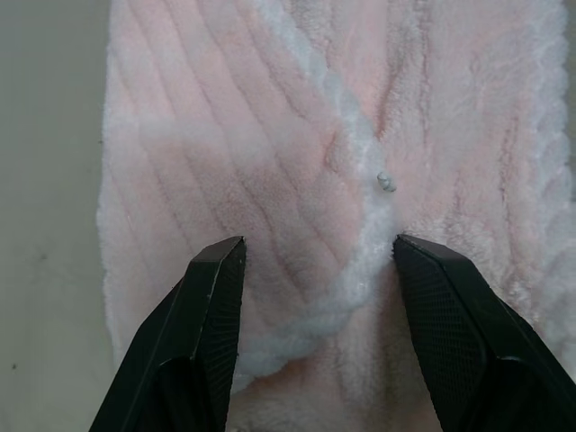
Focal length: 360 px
| depth reading for point (330,133) | 0.100 m |
| camera range to point (300,315) | 0.090 m |
| depth at point (335,299) | 0.089 m |
| range to point (532,90) | 0.094 m |
| lens-to-point (549,251) distance | 0.082 m |
| depth at point (568,103) | 0.091 m |
